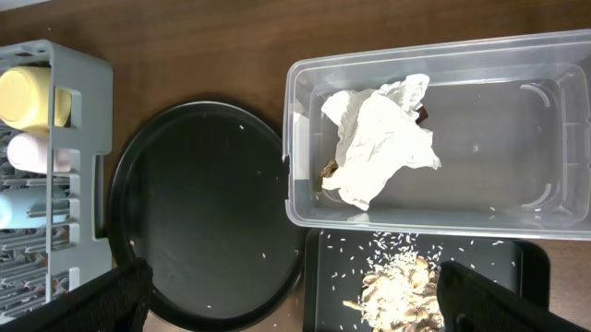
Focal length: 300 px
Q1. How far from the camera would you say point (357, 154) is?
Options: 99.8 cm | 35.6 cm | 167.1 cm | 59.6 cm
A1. 35.6 cm

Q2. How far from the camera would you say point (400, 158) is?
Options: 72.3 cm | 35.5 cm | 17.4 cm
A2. 35.5 cm

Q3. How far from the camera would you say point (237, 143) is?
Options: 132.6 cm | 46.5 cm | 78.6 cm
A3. 46.5 cm

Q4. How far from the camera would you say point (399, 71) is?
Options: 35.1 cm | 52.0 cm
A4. 35.1 cm

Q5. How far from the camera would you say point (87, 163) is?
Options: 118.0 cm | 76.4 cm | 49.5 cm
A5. 49.5 cm

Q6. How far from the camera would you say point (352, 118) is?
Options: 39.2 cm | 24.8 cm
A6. 39.2 cm

